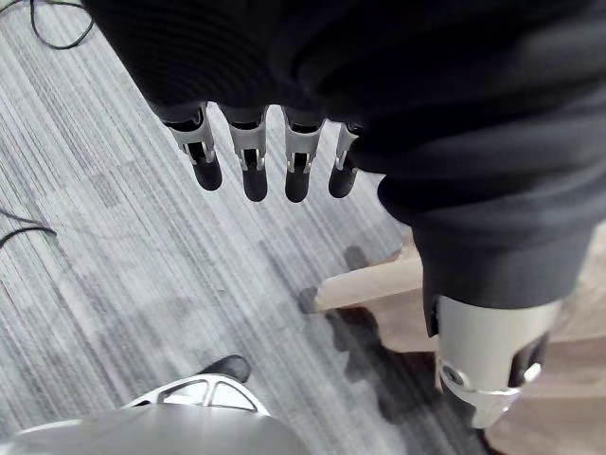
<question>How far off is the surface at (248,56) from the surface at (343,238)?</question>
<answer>Estimated: 23.6 in.</answer>
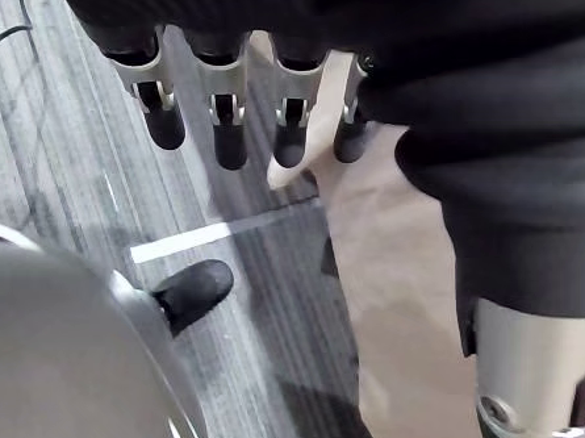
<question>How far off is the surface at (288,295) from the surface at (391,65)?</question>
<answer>Estimated: 22.5 in.</answer>
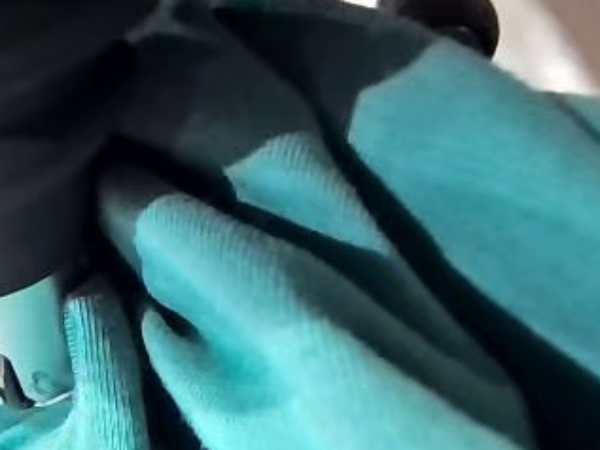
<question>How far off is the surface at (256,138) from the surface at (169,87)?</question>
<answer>Estimated: 0.5 in.</answer>
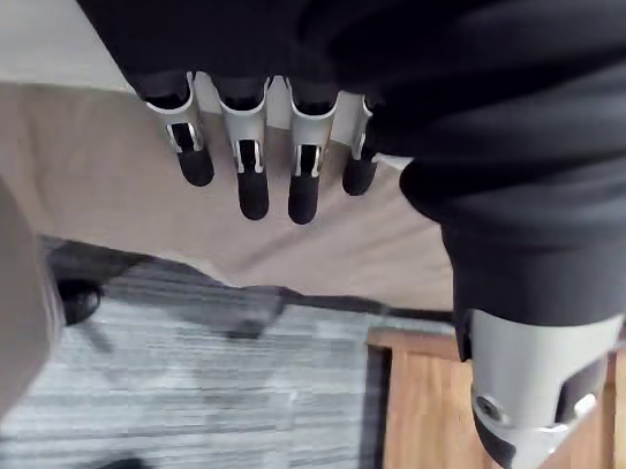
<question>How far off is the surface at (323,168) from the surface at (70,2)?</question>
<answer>Estimated: 3.9 in.</answer>
